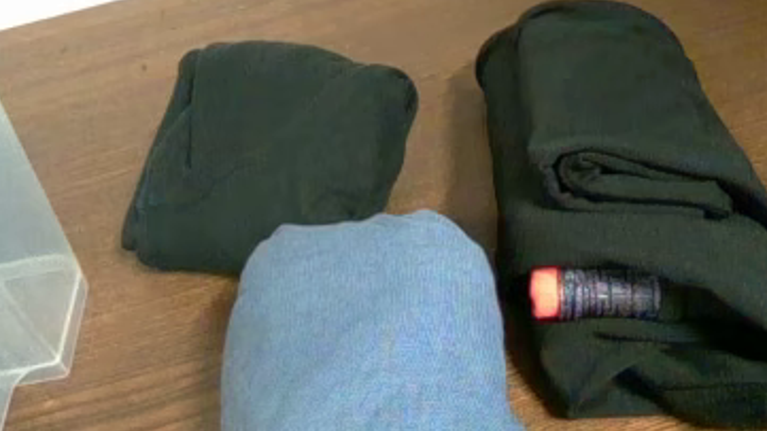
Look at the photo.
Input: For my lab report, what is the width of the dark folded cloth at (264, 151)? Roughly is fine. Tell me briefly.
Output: About 0.11 m, judging by the image.
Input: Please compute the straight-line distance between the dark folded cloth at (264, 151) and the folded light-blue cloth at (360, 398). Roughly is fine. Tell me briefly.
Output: approx 0.15 m
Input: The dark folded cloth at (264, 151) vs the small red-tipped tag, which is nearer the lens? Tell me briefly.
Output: The small red-tipped tag, by the look of it.
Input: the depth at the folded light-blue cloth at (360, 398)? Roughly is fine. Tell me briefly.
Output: 0.19 m, roughly.
